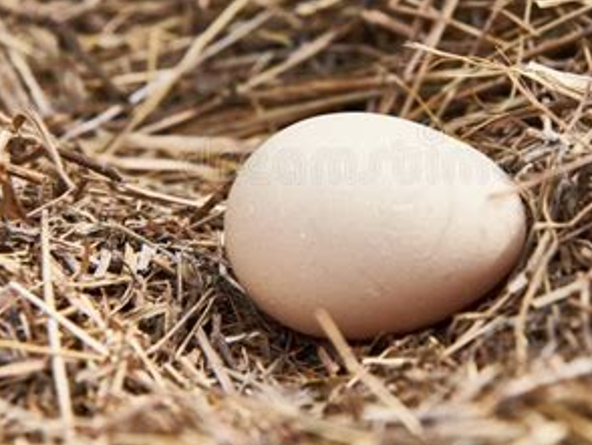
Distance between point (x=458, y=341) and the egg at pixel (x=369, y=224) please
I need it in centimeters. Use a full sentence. The estimated distance from the egg at pixel (x=369, y=224) to point (x=458, y=341) is 2.7 centimeters.
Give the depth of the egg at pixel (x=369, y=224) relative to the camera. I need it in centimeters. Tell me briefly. The egg at pixel (x=369, y=224) sits 33.0 centimeters from the camera.
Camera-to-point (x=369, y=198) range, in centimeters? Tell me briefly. Point (x=369, y=198) appears at a camera distance of 33.1 centimeters.
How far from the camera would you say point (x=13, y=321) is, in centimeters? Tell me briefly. Point (x=13, y=321) lies at roughly 33.2 centimeters from the camera.
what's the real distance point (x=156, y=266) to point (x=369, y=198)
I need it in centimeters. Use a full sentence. The segment joining point (x=156, y=266) and point (x=369, y=198) has a length of 5.4 centimeters.
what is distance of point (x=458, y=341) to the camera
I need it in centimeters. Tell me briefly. Judging by eye, point (x=458, y=341) is 33.0 centimeters from the camera.
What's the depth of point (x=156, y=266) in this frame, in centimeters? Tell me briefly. Point (x=156, y=266) has a depth from the camera of 36.1 centimeters.
